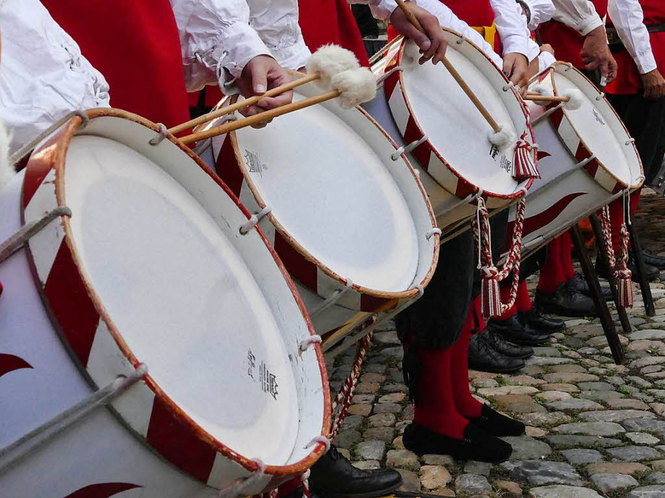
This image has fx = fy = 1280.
range the drum hoop @ (173, 409) to the black buckle shoe @ (454, 446) (feet): 4.6
Distance (the cord tassel @ (525, 161), the wooden drumstick shaft @ (260, 116)) (feet): 2.8
measured distance point (202, 395) to point (452, 363) (feet): 4.5
the cord tassel @ (525, 161) vs the wooden drumstick shaft @ (260, 116) depth delta (feet): 2.3
